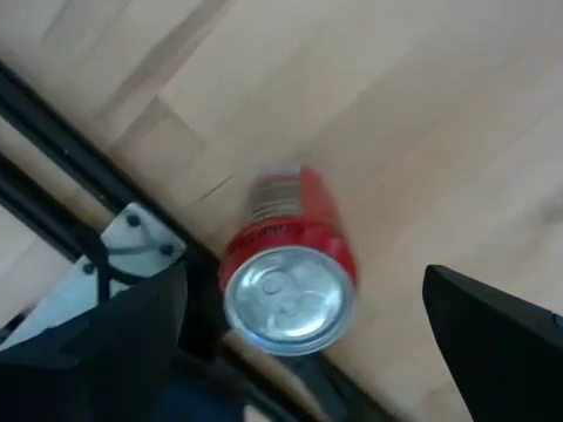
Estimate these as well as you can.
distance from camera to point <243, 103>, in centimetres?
I'd say 25.1 centimetres.
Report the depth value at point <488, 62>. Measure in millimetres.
Depth: 241 millimetres.
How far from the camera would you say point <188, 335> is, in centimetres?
It's roughly 21.9 centimetres from the lens.
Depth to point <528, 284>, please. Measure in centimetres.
Close to 29.7 centimetres.
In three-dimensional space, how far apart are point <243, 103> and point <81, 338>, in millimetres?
Close to 210 millimetres.
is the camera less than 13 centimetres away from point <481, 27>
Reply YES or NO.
NO.
